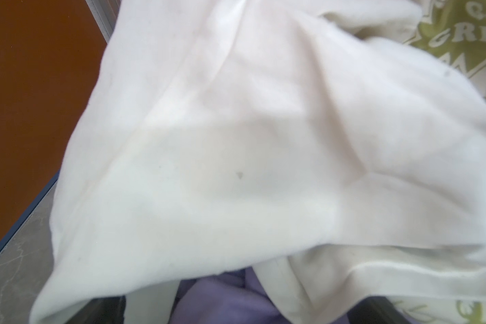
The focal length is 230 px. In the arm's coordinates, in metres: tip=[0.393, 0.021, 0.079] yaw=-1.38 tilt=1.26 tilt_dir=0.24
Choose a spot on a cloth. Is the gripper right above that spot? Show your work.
Cloth: at (229, 319)
Where the gripper would land: (241, 309)
Error right in the picture ~ -0.007 m
Error up in the picture ~ -0.003 m
Picture right, in the arm's axes = (cos(yaw), sin(yaw)) = (cos(-1.38), sin(-1.38)) = (0.190, -0.982)
Picture up, in the arm's axes = (-sin(yaw), cos(yaw)) = (0.982, 0.190)
Move = error right * picture right + error up * picture up = -0.007 * (0.190, -0.982) + (-0.003) * (0.982, 0.190) = (-0.004, 0.006) m
Target = tip + move = (0.393, 0.021) + (-0.004, 0.006) = (0.389, 0.027) m
Distance to move = sqrt((-0.004)**2 + 0.006**2) = 0.007 m
Lined up (within 0.02 m)? 0.007 < 0.02, so yes
